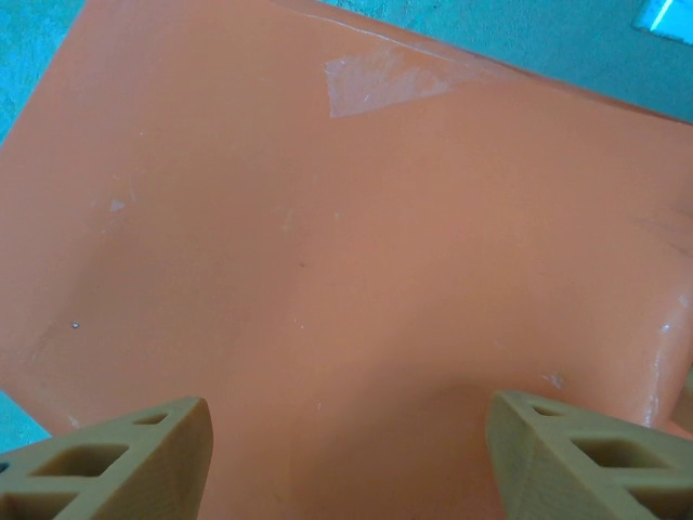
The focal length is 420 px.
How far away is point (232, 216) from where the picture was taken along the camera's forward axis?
0.108 metres

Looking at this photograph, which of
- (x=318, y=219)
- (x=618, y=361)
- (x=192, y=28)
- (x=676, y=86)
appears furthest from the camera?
(x=676, y=86)

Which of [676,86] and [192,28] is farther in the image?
[676,86]

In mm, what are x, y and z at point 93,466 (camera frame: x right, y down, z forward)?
(-43, 37, 73)

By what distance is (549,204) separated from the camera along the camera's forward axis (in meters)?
0.090

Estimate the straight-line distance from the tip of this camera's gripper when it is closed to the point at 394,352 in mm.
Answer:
17

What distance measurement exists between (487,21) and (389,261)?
0.491 feet

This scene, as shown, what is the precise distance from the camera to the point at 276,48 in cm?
11.3

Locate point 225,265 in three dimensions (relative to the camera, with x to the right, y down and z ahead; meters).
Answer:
(-0.030, 0.002, 0.107)

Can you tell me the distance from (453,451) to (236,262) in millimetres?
66

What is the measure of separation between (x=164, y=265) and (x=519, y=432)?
0.092 metres

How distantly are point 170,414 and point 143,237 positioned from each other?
0.053 m

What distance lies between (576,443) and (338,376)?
0.049 meters

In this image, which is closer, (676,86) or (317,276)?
(317,276)

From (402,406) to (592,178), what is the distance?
0.064m

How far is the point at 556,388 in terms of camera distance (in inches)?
3.30

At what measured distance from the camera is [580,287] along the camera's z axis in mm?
86

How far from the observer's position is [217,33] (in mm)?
120

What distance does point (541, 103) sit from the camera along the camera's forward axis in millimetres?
93

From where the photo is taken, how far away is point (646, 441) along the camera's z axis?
6.7 cm

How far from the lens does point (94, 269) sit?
117mm

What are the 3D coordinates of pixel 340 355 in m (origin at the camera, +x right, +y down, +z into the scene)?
(0.000, 0.023, 0.098)

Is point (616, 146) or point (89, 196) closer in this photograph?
point (616, 146)

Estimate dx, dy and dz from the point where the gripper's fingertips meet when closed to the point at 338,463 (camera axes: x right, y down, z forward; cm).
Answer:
(-0.2, 1.2, 0.1)

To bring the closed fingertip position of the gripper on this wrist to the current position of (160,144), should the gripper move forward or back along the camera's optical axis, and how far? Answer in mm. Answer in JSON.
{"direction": "forward", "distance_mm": 24}

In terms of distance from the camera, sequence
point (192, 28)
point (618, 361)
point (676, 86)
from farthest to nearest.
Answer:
point (676, 86) → point (192, 28) → point (618, 361)

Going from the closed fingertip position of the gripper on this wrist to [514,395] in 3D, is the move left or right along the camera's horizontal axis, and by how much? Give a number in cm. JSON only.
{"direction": "right", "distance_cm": 3.4}
